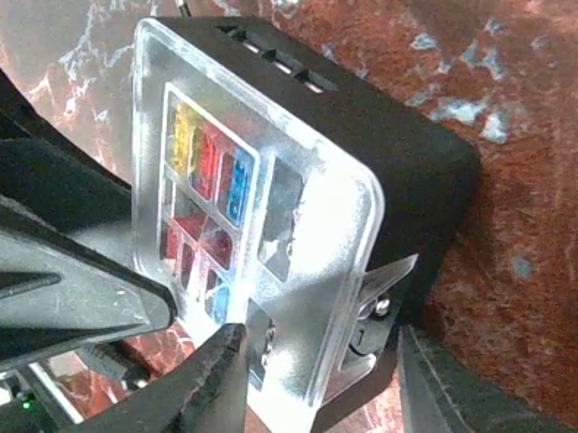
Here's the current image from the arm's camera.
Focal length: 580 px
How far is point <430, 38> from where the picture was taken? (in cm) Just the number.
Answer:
12.5
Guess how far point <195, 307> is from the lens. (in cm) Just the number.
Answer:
16.6
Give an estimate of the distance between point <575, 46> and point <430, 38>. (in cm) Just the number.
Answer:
3.2
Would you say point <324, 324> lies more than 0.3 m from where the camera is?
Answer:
No.
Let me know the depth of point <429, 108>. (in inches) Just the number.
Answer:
5.1
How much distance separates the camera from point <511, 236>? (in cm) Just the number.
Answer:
12.0
